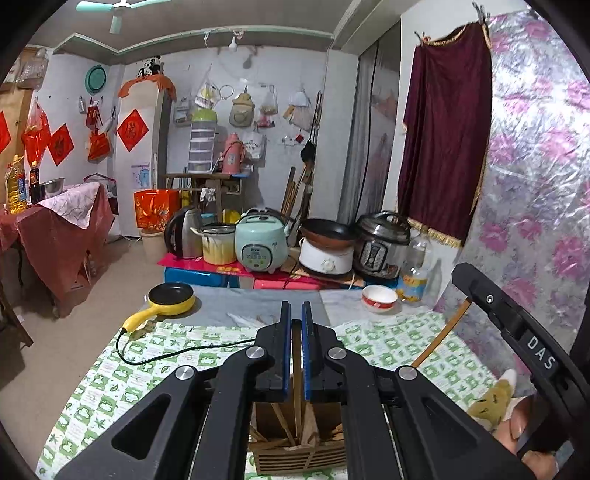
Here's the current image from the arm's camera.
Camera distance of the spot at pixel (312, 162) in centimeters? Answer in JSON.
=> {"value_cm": 217}
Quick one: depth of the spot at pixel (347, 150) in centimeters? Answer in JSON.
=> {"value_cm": 205}
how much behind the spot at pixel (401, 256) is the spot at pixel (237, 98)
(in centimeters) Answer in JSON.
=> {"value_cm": 100}
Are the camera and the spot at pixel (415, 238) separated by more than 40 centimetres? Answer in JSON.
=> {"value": true}
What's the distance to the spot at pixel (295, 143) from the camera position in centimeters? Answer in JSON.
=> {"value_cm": 216}
